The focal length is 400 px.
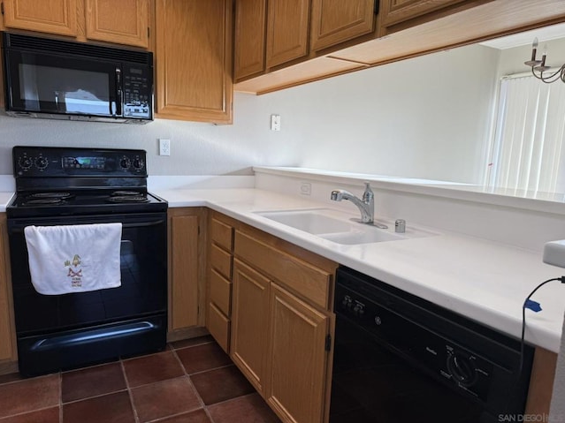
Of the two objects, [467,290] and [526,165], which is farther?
[526,165]

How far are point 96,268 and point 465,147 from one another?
147 inches

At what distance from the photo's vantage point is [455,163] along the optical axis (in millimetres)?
4135

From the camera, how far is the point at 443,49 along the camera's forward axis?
164 centimetres

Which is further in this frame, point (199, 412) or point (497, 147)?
point (497, 147)

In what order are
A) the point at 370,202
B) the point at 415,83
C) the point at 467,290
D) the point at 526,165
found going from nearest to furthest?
the point at 467,290, the point at 370,202, the point at 415,83, the point at 526,165

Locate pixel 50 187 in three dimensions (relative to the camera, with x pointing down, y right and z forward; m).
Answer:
(-0.14, -1.34, 2.31)

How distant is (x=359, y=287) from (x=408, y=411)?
12.9 inches

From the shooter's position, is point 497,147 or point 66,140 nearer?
point 66,140

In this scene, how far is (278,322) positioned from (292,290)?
0.58 feet

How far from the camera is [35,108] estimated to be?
6.61ft

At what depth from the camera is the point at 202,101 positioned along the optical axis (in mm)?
2496

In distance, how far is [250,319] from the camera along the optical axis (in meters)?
1.82

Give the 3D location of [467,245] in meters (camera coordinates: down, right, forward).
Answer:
(0.12, 0.64, 1.38)

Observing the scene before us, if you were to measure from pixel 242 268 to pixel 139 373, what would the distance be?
2.70 feet

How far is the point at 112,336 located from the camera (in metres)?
2.12

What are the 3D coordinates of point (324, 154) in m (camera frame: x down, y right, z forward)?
(-0.46, 0.34, 3.20)

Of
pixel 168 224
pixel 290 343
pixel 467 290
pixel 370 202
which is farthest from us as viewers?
pixel 168 224

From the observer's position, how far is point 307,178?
8.00ft

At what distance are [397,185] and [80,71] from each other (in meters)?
1.71

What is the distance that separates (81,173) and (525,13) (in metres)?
2.30

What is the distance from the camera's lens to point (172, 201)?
2187mm

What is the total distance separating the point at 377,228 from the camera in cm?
169
